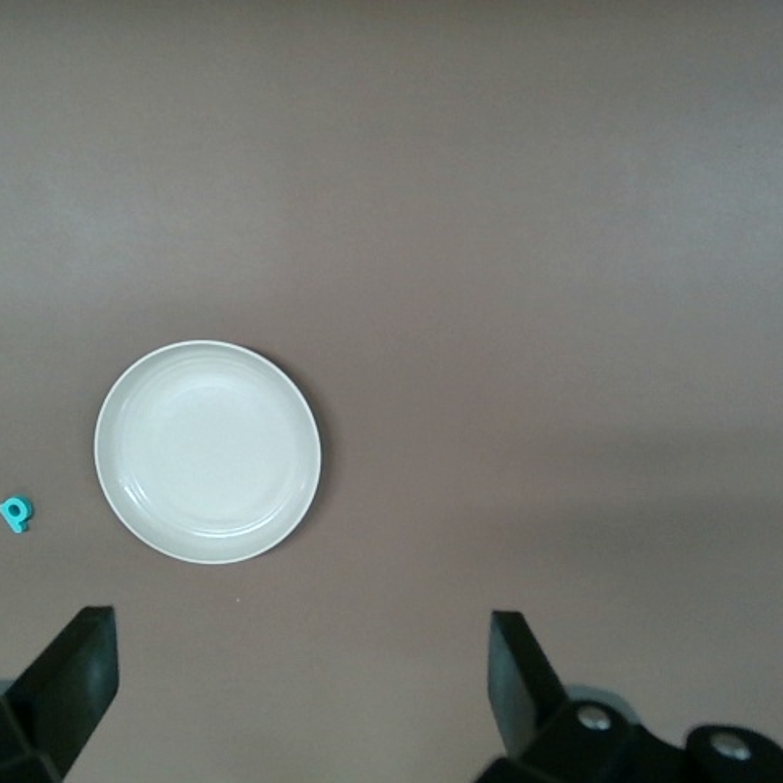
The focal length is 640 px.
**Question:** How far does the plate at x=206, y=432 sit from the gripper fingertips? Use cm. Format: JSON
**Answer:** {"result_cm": 41.8}

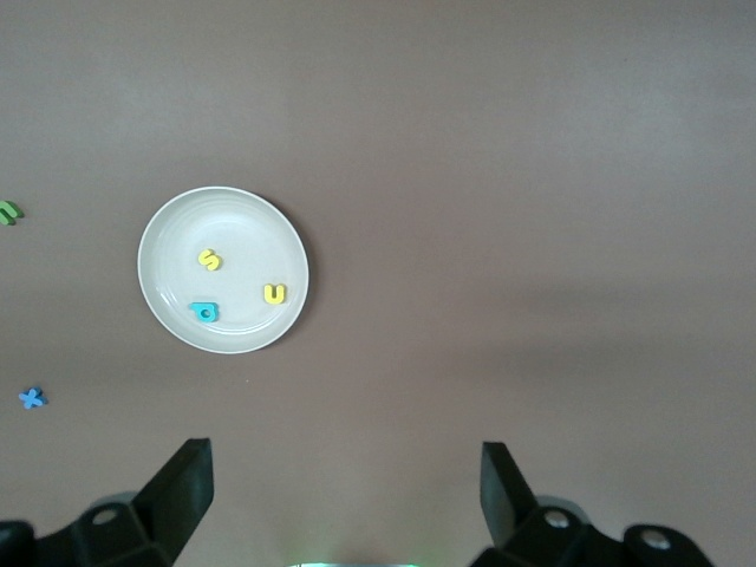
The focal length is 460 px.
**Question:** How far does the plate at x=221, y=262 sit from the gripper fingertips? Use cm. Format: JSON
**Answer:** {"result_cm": 43.1}

